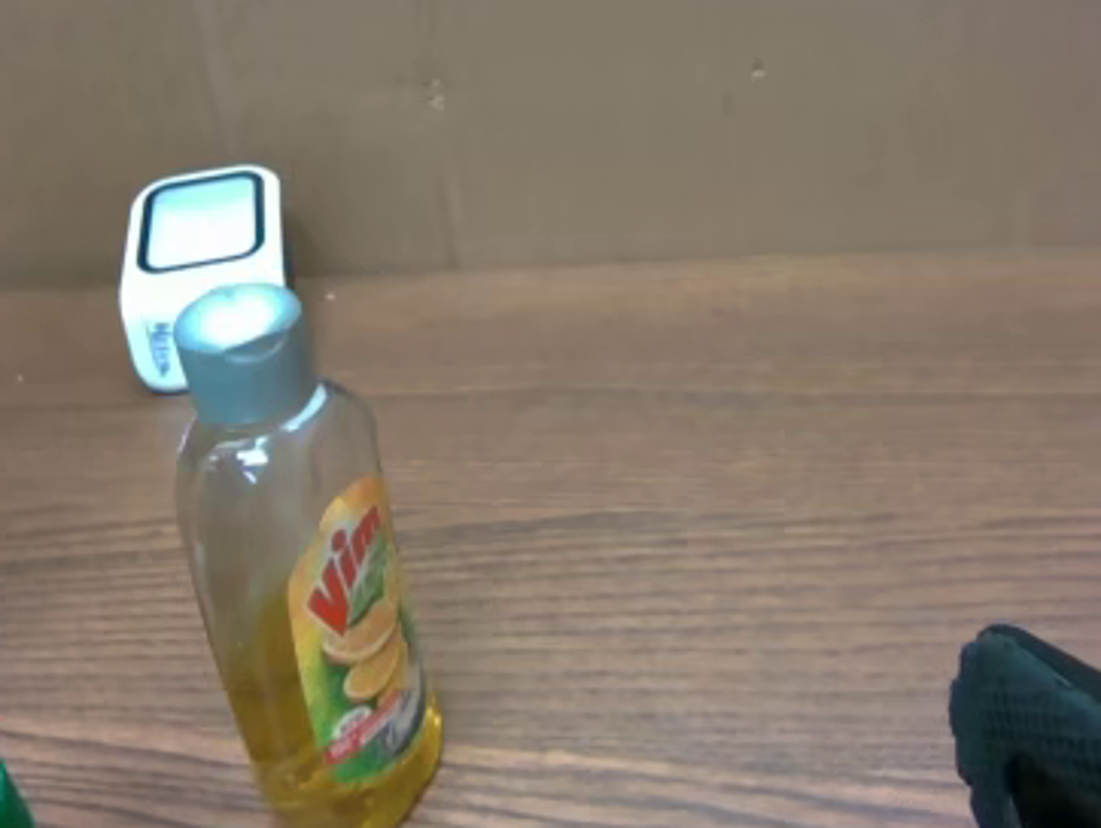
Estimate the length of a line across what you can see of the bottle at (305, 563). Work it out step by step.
Real size ≈ 5.1 cm
Edges: (197, 589), (392, 543)
Apparent size = sqrt((392 - 197)^2 + (589 - 543)^2) = 200 px
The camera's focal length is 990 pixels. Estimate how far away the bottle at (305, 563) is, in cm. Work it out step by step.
Depth = focal length * real size / apparent size = 990 * 5.1 / 200 = 25.2 cm
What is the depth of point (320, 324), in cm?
60.7
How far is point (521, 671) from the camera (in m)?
0.336
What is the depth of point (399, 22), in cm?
59.7
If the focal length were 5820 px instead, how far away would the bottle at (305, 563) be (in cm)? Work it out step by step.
Depth = focal length * real size / apparent size = 5820 * 5.1 / 200 = 148.4 cm
